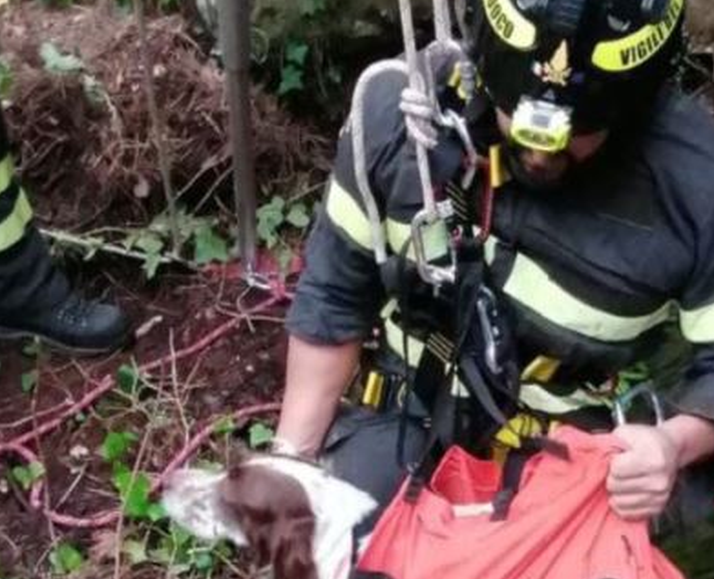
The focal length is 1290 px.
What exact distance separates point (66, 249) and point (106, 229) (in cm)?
14

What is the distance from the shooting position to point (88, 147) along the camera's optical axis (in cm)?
420

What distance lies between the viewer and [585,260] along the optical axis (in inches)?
97.7

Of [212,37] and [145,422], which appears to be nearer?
[145,422]

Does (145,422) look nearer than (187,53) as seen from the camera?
Yes

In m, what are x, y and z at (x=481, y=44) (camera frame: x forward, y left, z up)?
(2.35, -0.23, 0.44)

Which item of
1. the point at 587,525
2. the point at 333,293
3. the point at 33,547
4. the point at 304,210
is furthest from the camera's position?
the point at 304,210

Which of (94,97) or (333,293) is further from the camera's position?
(94,97)

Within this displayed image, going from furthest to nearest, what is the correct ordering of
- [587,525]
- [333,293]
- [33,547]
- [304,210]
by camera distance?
[304,210] > [33,547] > [333,293] > [587,525]

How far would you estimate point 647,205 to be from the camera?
2.45m

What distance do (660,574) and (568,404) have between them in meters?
0.47

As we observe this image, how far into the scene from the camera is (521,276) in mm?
2545

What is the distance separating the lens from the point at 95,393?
3.62m

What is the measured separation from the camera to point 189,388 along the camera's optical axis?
3.66 m

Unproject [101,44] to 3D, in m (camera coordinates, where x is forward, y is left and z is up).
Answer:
(4.54, 0.85, 0.82)

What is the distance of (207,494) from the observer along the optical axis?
8.61 ft

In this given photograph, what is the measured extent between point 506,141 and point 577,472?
64 centimetres

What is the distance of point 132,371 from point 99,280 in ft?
1.57

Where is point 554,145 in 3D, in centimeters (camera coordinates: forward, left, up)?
(223, -34, 25)

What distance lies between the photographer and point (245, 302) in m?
3.87

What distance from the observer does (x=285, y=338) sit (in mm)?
3774

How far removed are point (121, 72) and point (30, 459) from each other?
4.81 feet

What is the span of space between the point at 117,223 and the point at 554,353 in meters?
1.93
